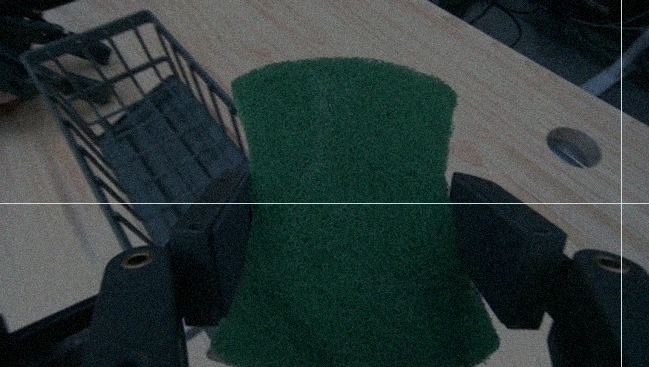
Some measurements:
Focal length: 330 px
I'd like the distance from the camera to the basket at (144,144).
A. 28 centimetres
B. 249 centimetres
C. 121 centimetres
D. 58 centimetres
A
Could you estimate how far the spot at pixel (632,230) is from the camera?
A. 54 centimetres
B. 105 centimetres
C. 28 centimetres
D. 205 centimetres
C
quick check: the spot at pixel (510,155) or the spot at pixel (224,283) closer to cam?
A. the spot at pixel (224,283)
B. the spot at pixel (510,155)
A
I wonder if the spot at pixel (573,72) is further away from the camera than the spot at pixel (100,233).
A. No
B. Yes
B
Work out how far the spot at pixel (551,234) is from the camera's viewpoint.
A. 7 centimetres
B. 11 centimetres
A
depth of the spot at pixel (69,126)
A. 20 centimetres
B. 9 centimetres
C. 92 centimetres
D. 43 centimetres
A
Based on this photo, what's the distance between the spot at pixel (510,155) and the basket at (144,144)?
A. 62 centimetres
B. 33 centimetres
B
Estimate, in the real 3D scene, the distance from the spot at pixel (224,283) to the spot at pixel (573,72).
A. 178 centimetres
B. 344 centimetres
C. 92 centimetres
A
